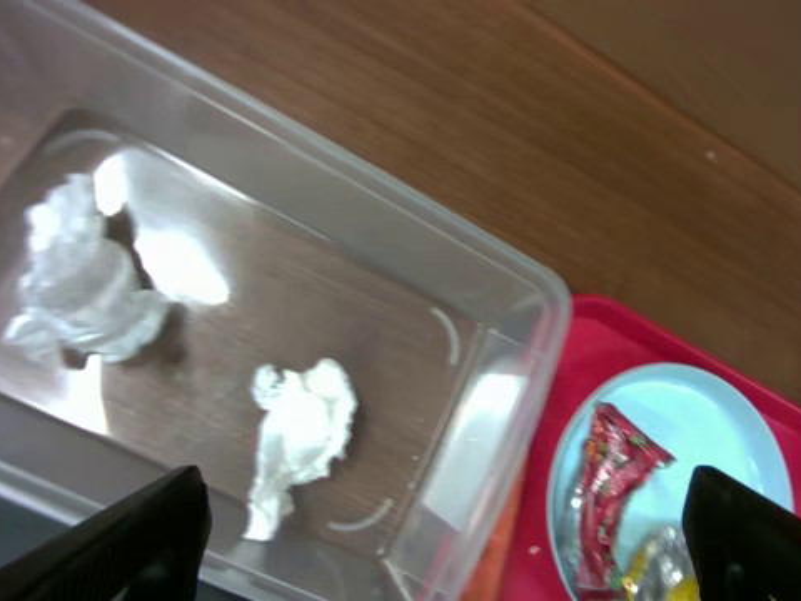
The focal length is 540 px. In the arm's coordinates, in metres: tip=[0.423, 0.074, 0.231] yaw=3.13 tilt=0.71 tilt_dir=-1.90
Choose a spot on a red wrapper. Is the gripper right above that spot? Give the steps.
Red wrapper: at (623, 453)
Spot straight below the gripper: (346, 443)
Error right in the picture ≈ 0.174 m
Error up in the picture ≈ -0.006 m
Picture right, in the arm's axes = (cos(yaw), sin(yaw)) = (cos(3.13), sin(3.13)) = (-1.000, 0.012)
Picture up, in the arm's axes = (-sin(yaw), cos(yaw)) = (-0.012, -1.000)
Move = error right × picture right + error up × picture up = 0.174 × (-1.000, 0.012) + (-0.006) × (-0.012, -1.000) = (-0.174, 0.008) m
New position = tip + move = (0.423, 0.074) + (-0.174, 0.008) = (0.249, 0.082) m
Length of the move = √((-0.174)² + 0.008²) = 0.174 m
Lined up (within 0.02 m)? 0.174 ≥ 0.02, so no
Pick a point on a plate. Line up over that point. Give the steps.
Plate: at (675, 399)
Spot straight below the gripper: (346, 443)
Error right in the picture ≈ 0.227 m
Error up in the picture ≈ 0.030 m
Picture right, in the arm's axes = (cos(yaw), sin(yaw)) = (cos(3.13), sin(3.13)) = (-1.000, 0.012)
Picture up, in the arm's axes = (-sin(yaw), cos(yaw)) = (-0.012, -1.000)
Move = error right × picture right + error up × picture up = 0.227 × (-1.000, 0.012) + 0.030 × (-0.012, -1.000) = (-0.227, -0.027) m
New position = tip + move = (0.423, 0.074) + (-0.227, -0.027) = (0.196, 0.047) m
Length of the move = √((-0.227)² + (-0.027)²) = 0.229 m
Lined up to begin with (within 0.02 m)? 0.229 ≥ 0.02, so no
